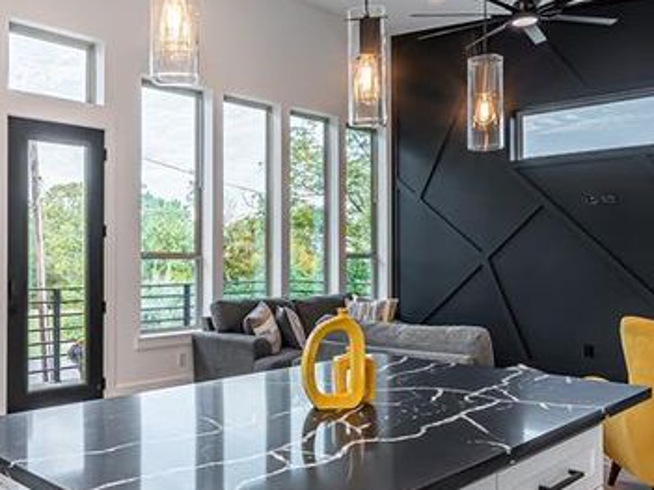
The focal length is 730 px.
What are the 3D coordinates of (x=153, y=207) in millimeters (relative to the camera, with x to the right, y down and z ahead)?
(-1496, -316, 6042)

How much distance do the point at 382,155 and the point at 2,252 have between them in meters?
4.87

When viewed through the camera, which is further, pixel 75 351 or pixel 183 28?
pixel 75 351

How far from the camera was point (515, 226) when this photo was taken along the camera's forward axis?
783 centimetres

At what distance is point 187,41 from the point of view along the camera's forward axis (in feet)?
6.57

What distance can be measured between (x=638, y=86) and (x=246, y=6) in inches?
144

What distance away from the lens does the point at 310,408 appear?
1932 millimetres

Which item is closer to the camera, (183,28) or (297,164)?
(183,28)

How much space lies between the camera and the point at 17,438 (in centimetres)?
151

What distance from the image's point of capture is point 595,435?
2.17 metres

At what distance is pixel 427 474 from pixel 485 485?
10.5 inches

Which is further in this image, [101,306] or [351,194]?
[351,194]

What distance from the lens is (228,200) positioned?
22.2ft

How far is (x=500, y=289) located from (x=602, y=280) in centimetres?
95

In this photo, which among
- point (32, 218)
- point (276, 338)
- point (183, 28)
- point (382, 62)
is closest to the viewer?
point (183, 28)

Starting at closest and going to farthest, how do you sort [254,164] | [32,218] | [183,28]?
1. [183,28]
2. [32,218]
3. [254,164]

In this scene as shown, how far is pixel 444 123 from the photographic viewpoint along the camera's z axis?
8.25 m

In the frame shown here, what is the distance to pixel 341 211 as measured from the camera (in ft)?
26.2

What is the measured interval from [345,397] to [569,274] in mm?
5996

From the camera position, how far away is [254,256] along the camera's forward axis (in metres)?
7.05

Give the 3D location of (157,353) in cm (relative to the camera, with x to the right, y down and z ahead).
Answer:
(-142, 89, 588)

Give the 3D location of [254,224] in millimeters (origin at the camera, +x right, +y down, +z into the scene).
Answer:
(-744, -198, 7057)

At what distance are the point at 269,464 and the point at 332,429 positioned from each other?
0.33 m
